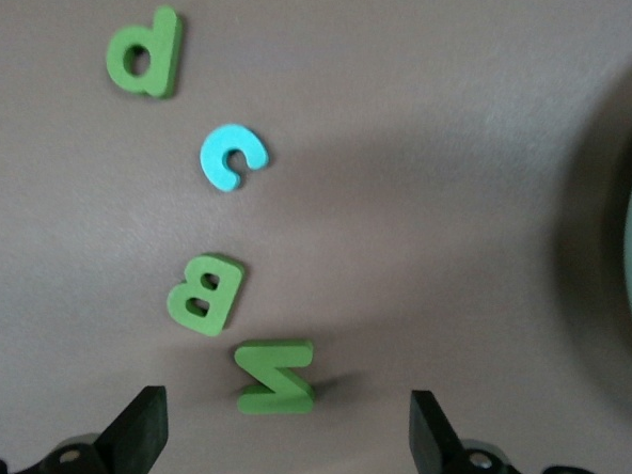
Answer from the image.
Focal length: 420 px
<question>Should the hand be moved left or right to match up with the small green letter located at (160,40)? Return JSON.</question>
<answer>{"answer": "left"}</answer>
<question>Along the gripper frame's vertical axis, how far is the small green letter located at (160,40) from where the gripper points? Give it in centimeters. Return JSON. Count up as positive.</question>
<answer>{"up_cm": 14.2}</answer>
